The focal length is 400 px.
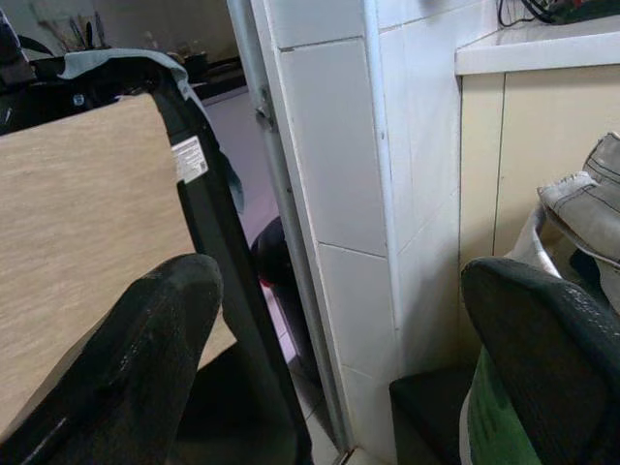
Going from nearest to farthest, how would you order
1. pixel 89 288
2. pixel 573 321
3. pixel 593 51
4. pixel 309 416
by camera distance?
1. pixel 573 321
2. pixel 89 288
3. pixel 593 51
4. pixel 309 416

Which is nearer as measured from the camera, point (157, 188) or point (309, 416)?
point (157, 188)

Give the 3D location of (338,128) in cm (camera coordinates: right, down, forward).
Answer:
(2.8, -12.1, 45.9)

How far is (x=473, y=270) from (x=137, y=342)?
7.9 cm

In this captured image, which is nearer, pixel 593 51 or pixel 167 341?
pixel 167 341

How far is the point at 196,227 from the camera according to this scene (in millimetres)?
488

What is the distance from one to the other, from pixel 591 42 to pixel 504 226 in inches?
10.42

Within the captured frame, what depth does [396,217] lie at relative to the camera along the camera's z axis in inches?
19.26

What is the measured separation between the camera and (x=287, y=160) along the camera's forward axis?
52.0 cm

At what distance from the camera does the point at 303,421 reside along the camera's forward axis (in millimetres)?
787

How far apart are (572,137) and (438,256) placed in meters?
0.242

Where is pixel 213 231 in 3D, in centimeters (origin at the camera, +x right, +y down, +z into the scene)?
(-13.1, -0.2, 51.2)

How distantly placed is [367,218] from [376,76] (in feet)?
0.564

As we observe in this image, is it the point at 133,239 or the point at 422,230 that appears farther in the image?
the point at 422,230

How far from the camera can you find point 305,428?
791 mm

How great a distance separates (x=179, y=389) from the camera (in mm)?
78

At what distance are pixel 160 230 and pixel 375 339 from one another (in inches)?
14.17

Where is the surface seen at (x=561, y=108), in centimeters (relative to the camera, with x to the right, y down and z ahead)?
(31.2, -15.6, 49.6)

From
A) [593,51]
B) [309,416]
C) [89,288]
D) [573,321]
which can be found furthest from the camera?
[309,416]

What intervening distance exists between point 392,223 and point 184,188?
0.255 meters

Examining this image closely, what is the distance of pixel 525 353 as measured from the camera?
0.076m

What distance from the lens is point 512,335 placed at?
8.1 centimetres

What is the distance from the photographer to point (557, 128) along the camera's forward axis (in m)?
0.508
